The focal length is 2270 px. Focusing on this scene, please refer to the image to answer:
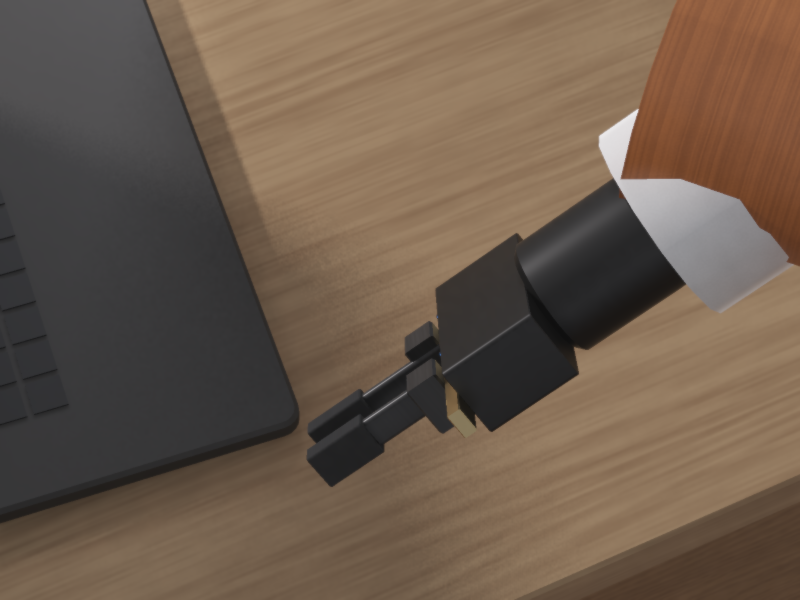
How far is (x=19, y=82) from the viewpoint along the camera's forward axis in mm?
1109

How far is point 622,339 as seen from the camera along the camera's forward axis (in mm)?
1052

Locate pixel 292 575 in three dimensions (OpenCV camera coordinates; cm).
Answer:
(-4.7, 12.0, 98.9)

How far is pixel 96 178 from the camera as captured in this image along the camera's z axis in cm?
108.0

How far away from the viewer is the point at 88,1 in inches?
44.70

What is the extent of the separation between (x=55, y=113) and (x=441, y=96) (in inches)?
7.44

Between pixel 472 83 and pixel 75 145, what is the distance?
198mm

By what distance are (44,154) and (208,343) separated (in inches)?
5.23

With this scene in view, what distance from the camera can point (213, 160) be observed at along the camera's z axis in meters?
1.101

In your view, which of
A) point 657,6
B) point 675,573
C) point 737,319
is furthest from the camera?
point 675,573

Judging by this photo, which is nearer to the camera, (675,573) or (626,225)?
(626,225)

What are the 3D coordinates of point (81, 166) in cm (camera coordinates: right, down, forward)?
(-15.2, -6.4, 108.4)

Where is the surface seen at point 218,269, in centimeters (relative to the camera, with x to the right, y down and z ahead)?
(-8.4, -1.4, 105.5)

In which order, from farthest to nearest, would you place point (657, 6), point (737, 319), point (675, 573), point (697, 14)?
point (675, 573), point (657, 6), point (737, 319), point (697, 14)

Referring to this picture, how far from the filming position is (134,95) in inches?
43.54

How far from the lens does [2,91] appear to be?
3.629 ft

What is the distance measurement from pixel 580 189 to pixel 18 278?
0.888 ft

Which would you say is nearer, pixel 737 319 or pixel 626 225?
pixel 626 225

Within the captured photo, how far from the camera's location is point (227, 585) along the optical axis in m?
0.986

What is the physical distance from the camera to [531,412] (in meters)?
1.032

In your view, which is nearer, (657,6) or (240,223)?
(240,223)

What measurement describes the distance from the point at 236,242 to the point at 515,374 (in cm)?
24.0

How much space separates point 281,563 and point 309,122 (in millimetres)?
236
